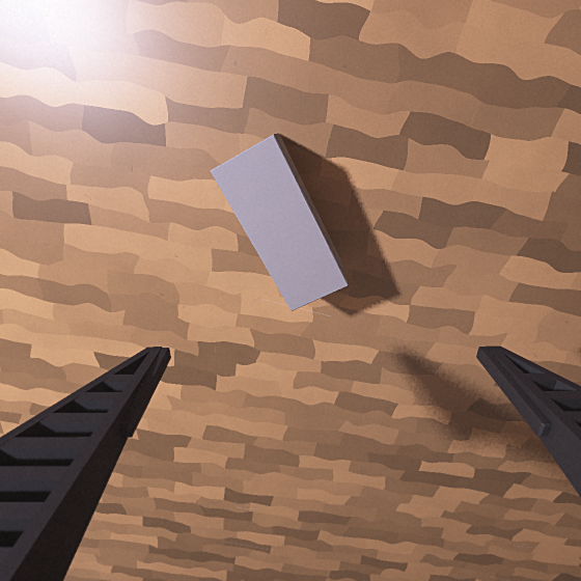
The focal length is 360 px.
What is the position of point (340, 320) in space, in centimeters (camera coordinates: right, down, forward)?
(3.2, 1.9, 23.3)

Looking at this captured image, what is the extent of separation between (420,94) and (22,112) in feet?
0.67

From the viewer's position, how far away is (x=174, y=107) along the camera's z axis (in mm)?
185

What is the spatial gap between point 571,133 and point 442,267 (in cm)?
9.0

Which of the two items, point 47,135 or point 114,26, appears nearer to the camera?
point 114,26

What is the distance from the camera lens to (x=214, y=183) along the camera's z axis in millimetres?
200

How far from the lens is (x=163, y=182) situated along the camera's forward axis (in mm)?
200

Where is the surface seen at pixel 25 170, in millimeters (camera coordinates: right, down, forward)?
(-146, -66, 200)

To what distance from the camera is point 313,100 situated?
0.18 meters

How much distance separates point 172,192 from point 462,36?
0.16m

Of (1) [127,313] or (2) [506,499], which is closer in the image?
(1) [127,313]

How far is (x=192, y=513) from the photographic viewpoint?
0.31 metres

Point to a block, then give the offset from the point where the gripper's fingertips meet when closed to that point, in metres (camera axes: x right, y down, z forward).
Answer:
[281,222], offset (-0.014, -0.050, 0.056)

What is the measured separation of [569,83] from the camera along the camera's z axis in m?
0.18

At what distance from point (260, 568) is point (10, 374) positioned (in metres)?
0.28

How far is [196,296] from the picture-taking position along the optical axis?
0.23m

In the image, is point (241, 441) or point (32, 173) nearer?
point (32, 173)

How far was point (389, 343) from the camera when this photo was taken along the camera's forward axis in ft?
0.78
